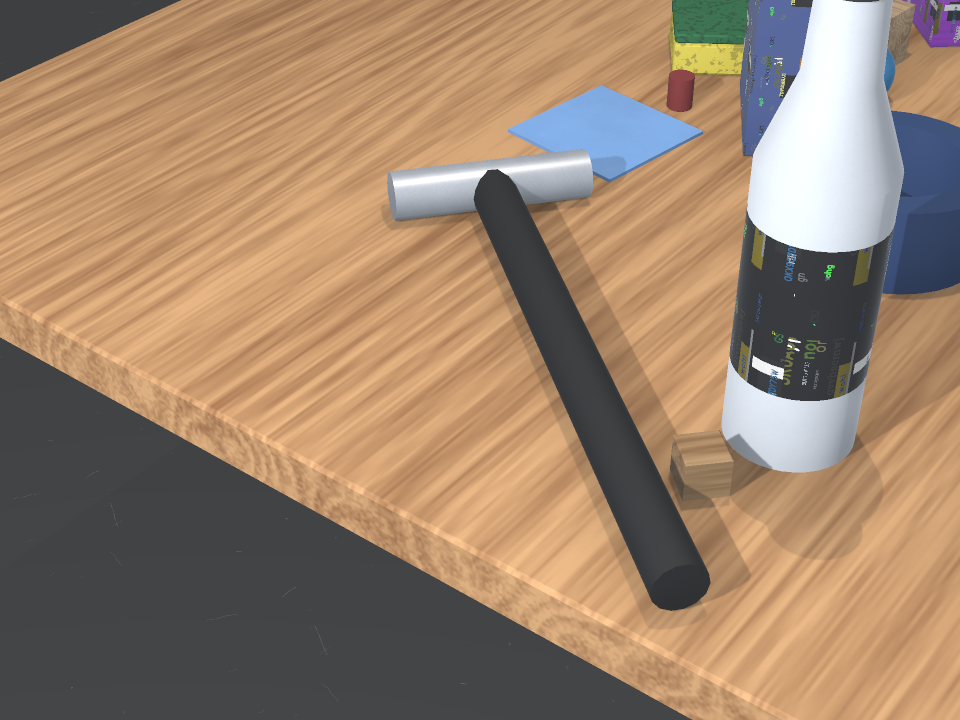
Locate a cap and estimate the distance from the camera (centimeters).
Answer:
[680,90], 95.1 centimeters

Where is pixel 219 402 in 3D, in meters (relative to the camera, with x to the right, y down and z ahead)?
(-0.121, 0.020, 0.731)

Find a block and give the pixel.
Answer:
[701,465]

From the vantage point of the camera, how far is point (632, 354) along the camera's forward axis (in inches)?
29.95

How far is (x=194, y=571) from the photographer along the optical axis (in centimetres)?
166.8

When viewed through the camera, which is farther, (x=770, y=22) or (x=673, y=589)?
(x=770, y=22)

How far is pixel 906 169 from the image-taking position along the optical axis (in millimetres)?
859

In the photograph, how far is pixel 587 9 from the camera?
3.539 feet

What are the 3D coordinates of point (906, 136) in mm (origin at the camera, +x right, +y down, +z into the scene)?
(230, -121, 848)

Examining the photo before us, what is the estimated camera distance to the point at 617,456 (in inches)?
26.07

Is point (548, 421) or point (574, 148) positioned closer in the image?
point (548, 421)

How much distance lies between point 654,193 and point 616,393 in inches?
8.48

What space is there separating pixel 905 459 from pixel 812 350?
8.5 cm

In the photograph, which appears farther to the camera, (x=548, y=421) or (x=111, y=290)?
(x=111, y=290)

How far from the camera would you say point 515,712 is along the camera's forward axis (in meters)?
1.514

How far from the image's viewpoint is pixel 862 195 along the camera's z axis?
0.609 metres

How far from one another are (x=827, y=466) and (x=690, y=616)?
0.114 meters

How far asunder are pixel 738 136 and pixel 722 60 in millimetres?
79

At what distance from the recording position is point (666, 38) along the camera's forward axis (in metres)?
1.042
